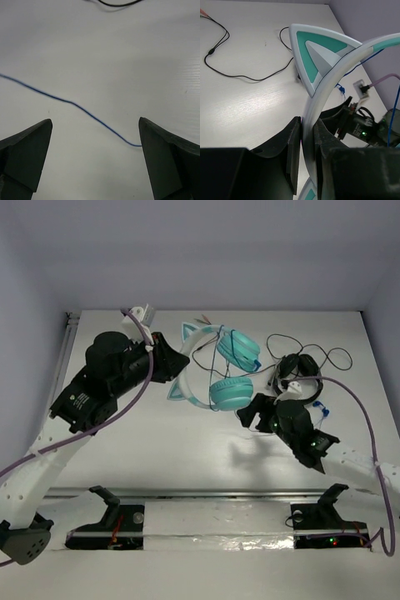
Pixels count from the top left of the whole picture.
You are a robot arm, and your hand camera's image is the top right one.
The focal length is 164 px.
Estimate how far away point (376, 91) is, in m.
0.814
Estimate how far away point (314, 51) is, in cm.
11.3
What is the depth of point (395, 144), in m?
0.360
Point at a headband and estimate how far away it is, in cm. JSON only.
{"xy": [323, 89], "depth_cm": 11.7}
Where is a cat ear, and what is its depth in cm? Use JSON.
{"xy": [319, 50], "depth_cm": 11.3}
